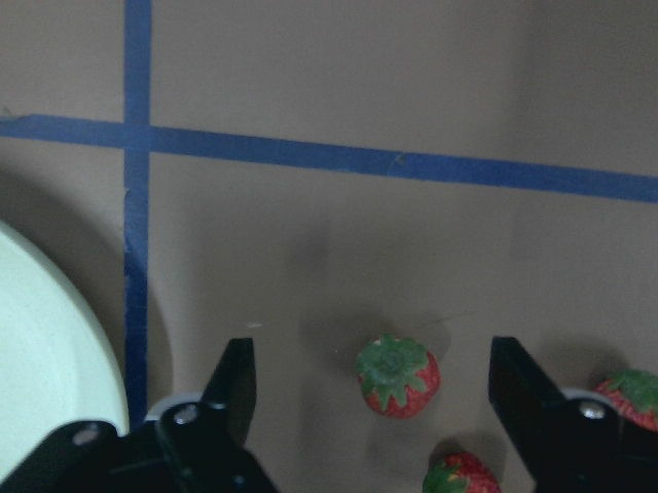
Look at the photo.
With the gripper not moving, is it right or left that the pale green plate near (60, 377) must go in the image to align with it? Right
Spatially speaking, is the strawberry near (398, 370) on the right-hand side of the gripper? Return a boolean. True
